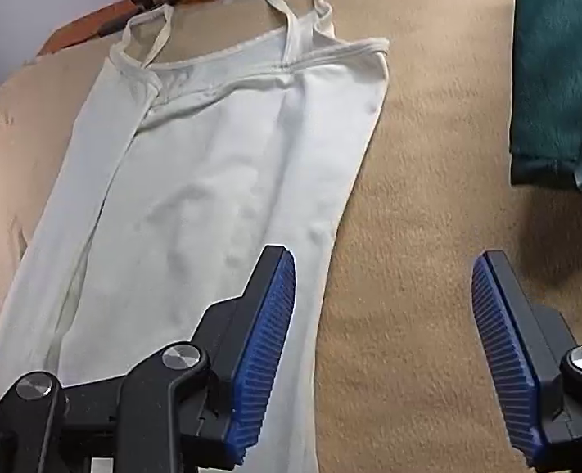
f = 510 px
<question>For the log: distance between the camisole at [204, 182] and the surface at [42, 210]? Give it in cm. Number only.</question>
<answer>19.5</answer>
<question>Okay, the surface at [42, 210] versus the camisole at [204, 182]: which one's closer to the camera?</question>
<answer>camisole at [204, 182]</answer>
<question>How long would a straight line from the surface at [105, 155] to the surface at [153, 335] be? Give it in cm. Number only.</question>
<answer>17.9</answer>
